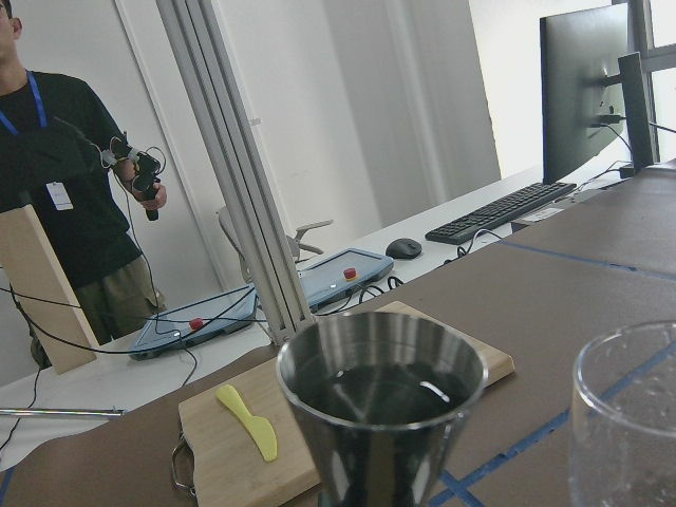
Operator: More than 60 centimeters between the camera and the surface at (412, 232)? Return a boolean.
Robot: True
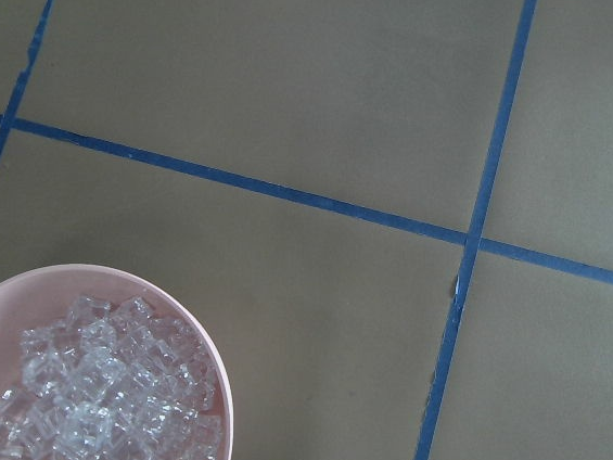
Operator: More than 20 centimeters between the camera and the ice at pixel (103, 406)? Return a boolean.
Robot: True
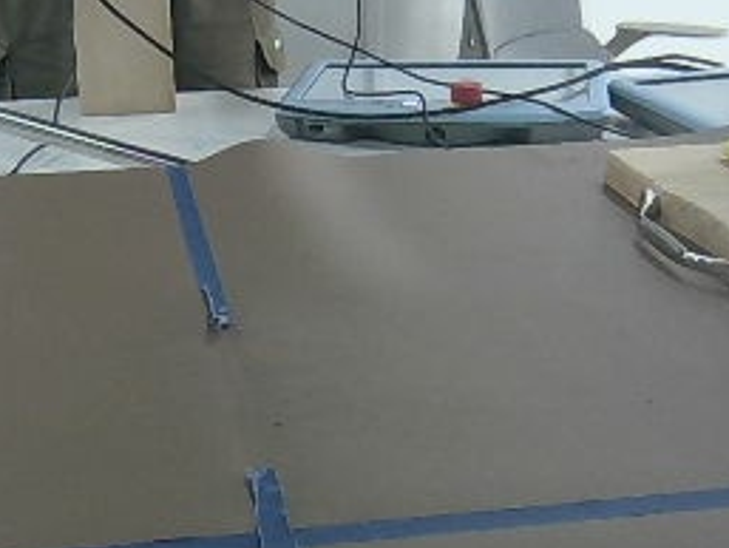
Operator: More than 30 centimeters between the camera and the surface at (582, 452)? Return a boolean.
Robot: True
